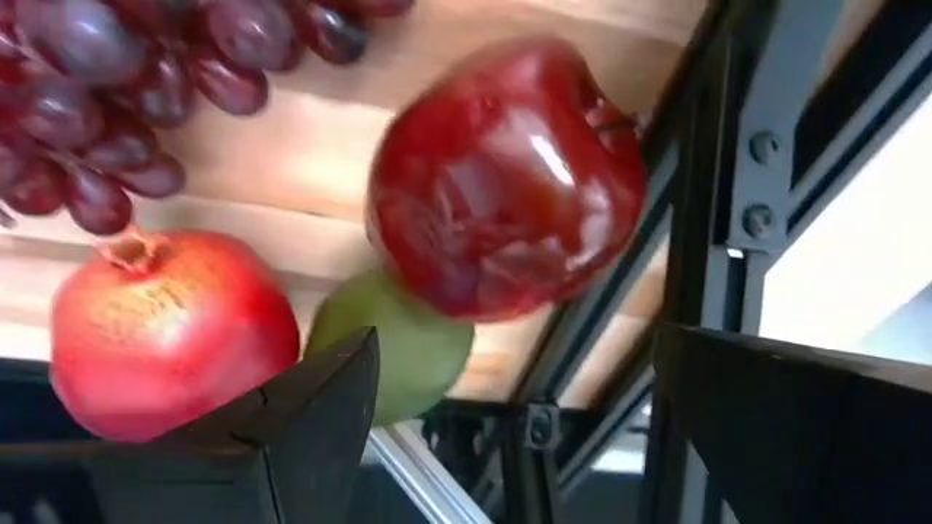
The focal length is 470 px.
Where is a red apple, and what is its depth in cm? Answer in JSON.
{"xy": [501, 184], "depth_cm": 12.3}
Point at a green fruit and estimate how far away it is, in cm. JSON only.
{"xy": [401, 350], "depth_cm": 17.6}
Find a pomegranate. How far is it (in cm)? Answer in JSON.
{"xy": [166, 328], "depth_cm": 15.1}
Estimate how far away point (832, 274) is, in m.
0.227
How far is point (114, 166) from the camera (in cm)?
14.4
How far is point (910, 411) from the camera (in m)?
0.052
